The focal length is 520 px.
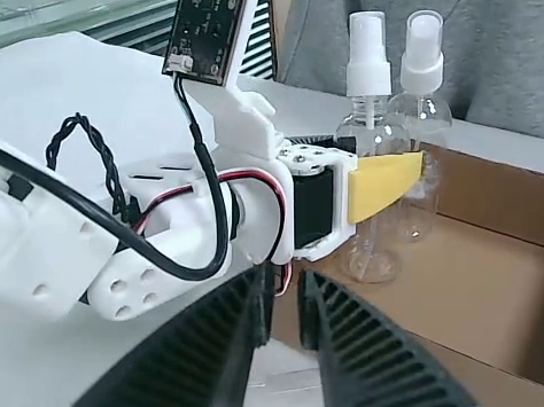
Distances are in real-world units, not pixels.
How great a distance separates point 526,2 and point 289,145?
286mm

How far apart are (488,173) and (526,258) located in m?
0.058

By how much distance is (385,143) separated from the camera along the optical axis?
0.891ft

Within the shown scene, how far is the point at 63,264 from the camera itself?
15.2 cm

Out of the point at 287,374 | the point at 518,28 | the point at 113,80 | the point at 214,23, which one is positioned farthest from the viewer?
the point at 113,80

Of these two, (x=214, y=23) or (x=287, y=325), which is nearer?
(x=214, y=23)

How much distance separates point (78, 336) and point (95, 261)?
0.148 m

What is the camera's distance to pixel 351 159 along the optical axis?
0.214m

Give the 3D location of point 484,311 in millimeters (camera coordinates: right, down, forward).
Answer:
(118, 60, 281)

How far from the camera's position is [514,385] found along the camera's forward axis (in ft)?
0.640

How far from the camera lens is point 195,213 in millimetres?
190

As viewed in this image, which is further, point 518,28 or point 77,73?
point 77,73

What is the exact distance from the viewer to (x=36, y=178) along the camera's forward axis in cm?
13.8

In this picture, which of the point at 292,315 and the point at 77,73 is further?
the point at 77,73

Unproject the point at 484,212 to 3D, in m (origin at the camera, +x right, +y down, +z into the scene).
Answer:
(0.137, 0.006, 0.326)

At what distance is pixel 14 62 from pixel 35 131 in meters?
0.184

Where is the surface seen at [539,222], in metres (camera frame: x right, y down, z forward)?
(0.165, 0.012, 0.309)

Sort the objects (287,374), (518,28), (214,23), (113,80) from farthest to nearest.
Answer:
1. (113,80)
2. (518,28)
3. (287,374)
4. (214,23)

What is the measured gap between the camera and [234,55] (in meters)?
0.178

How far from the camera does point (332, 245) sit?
0.733 ft

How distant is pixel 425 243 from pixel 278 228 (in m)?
0.155

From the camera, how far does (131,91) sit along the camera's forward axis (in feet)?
1.745

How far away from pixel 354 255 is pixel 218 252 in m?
0.162
